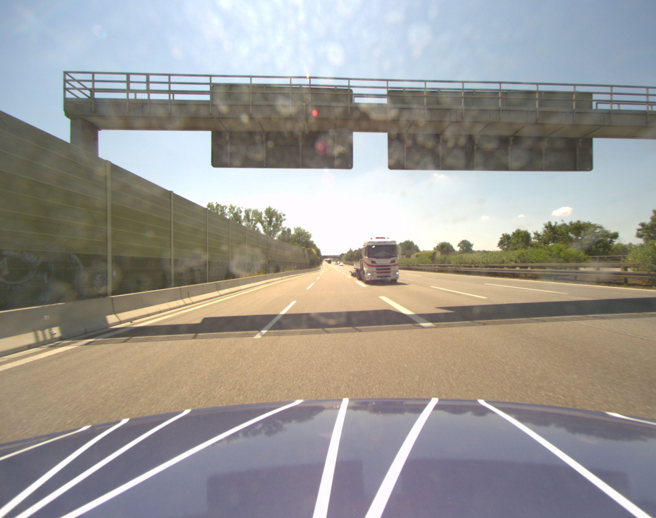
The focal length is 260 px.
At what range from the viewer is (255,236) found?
29072 mm

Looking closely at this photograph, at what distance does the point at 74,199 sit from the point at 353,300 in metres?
10.5

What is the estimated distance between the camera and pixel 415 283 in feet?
64.6

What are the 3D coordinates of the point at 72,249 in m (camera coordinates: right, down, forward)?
(-8.21, -0.30, 9.20)

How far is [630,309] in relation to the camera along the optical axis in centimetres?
725

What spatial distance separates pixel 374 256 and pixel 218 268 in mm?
12130

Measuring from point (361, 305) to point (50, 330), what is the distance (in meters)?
8.62

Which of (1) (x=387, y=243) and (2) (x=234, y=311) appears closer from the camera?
(2) (x=234, y=311)

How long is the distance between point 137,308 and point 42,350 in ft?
10.2

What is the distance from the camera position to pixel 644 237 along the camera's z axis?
92.2 feet

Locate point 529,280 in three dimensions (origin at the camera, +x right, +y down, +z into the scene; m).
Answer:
(14.58, 1.54, 17.86)

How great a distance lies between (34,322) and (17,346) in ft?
1.90

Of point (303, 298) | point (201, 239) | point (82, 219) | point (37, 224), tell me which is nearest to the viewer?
point (37, 224)

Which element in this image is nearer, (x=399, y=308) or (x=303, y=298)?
(x=399, y=308)

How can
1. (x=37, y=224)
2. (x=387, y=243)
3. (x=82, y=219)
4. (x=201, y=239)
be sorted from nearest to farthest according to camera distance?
1. (x=37, y=224)
2. (x=82, y=219)
3. (x=201, y=239)
4. (x=387, y=243)

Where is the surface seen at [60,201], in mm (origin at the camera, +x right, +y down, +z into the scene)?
(-8235, -1764, 8866)

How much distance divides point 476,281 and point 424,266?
21.8 meters

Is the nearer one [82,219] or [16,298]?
[16,298]

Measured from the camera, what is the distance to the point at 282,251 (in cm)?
4087

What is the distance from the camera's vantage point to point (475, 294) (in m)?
12.2

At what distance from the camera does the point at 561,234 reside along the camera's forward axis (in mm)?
38316

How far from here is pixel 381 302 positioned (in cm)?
1099

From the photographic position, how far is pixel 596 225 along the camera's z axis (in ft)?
115
